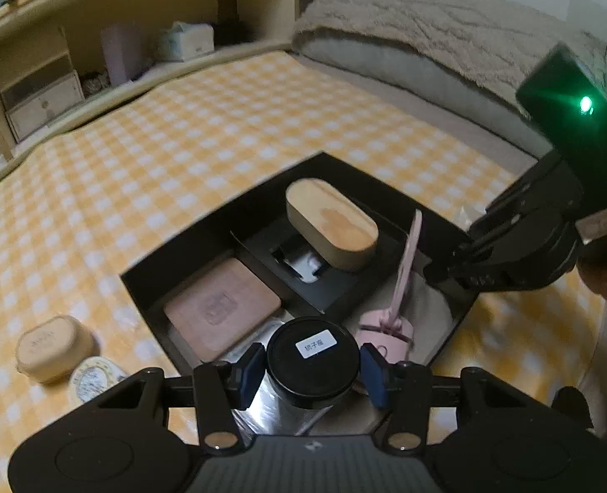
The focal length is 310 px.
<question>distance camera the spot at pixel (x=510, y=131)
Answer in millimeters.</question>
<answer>438 millimeters</answer>
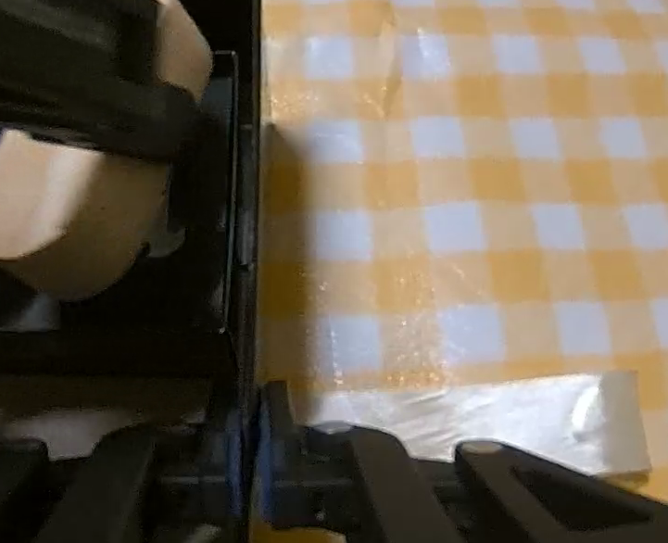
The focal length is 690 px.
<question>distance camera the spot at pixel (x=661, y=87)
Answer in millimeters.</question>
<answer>265 millimeters</answer>
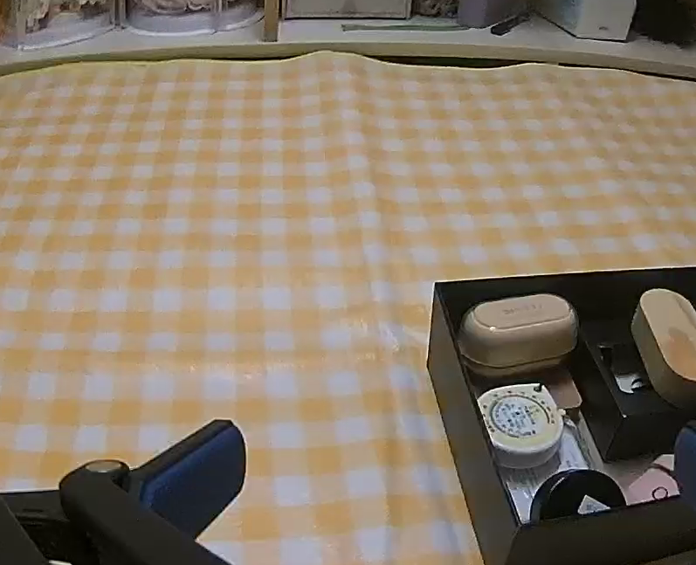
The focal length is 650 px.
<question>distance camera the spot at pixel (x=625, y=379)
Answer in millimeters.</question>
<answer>397 millimeters</answer>
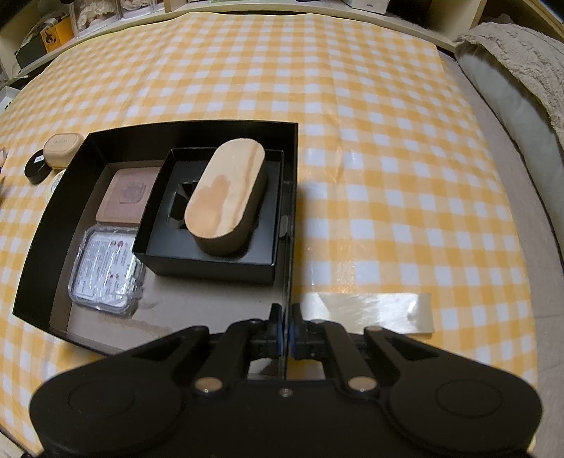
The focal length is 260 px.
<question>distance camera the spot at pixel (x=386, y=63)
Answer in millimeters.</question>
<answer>341 millimeters</answer>
